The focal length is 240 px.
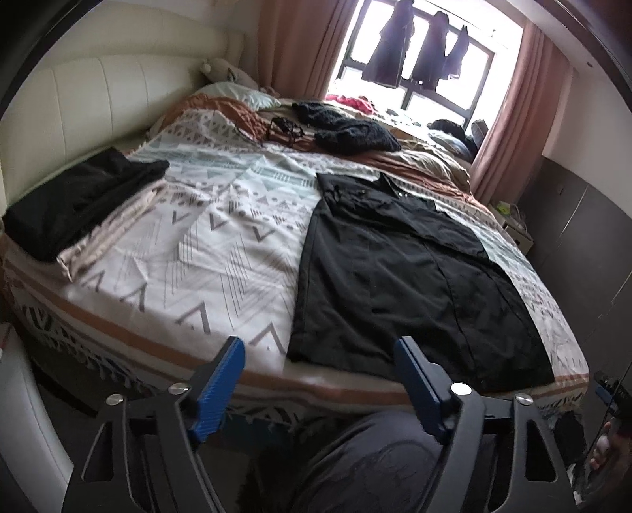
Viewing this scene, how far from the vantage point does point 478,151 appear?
1483mm

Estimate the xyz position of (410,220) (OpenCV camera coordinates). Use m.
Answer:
(0.236, -0.137, 0.573)

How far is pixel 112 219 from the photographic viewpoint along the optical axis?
25.5 cm

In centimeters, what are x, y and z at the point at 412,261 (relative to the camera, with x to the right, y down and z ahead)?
(17.4, -2.3, 41.6)

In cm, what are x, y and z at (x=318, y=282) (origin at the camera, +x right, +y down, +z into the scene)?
(0.2, 1.0, 31.1)

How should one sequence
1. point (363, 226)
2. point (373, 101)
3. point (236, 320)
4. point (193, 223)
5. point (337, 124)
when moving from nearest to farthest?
1. point (236, 320)
2. point (193, 223)
3. point (363, 226)
4. point (337, 124)
5. point (373, 101)

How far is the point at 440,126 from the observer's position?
1678 mm

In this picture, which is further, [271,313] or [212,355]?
[271,313]

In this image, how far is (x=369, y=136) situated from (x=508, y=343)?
98.4 centimetres

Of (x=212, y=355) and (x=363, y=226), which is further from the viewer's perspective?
(x=363, y=226)

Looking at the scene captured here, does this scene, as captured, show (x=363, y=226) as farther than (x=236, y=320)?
Yes

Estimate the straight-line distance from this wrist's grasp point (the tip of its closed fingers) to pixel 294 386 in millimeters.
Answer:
110

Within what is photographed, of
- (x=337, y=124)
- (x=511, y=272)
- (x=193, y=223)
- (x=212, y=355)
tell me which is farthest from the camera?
(x=337, y=124)

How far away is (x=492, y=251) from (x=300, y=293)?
75.2 centimetres

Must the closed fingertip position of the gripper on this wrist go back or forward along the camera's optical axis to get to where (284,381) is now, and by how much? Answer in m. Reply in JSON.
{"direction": "forward", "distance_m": 0.079}

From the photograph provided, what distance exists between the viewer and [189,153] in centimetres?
59.4

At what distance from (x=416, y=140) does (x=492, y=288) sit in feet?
4.929

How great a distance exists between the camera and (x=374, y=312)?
11.79 inches

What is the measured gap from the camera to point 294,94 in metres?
1.315

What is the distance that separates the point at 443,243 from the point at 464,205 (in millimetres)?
595

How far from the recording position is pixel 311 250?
358 millimetres

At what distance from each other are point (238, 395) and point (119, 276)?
20.5 cm

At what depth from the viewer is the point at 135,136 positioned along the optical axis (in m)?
0.647

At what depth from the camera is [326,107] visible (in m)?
1.114

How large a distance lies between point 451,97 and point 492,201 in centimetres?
137.6

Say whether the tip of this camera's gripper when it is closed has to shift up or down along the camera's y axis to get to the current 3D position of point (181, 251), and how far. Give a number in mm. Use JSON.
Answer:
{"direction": "up", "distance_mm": 65}

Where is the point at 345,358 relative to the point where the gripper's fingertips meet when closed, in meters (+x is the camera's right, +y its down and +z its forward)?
(0.029, 0.052, 0.108)
